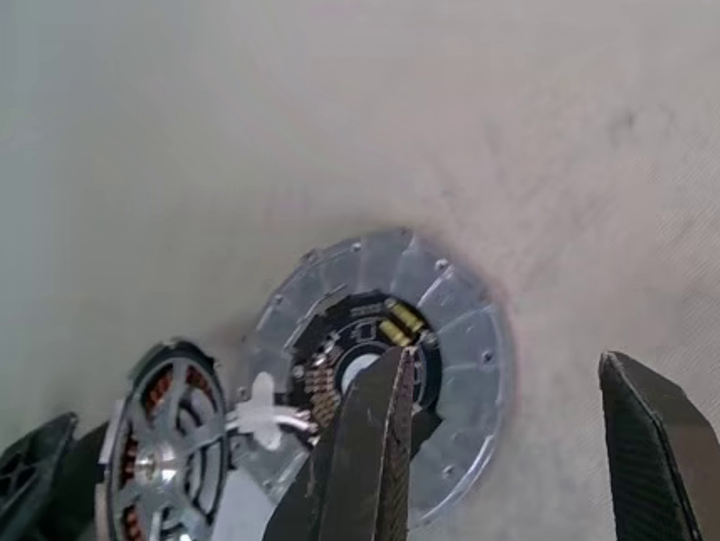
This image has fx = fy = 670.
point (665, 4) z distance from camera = 169mm.
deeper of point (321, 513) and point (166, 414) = Point (166, 414).
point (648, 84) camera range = 167mm.
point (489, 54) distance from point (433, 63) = 23mm.
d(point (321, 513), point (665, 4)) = 163mm.
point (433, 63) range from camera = 224mm.
